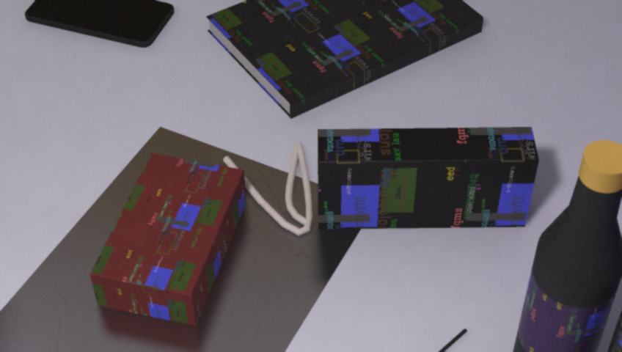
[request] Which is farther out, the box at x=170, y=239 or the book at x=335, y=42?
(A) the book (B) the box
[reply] A
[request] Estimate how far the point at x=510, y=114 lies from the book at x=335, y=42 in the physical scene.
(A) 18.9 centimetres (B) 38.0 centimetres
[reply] A
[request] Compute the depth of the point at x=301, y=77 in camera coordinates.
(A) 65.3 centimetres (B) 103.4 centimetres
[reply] B
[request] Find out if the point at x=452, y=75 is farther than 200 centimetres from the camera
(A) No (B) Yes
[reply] A
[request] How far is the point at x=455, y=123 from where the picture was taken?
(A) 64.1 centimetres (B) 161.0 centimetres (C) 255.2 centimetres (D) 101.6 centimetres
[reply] D
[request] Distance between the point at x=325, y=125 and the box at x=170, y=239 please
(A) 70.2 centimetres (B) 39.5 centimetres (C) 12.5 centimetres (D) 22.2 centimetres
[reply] D
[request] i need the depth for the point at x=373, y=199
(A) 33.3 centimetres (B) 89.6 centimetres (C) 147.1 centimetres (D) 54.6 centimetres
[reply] B
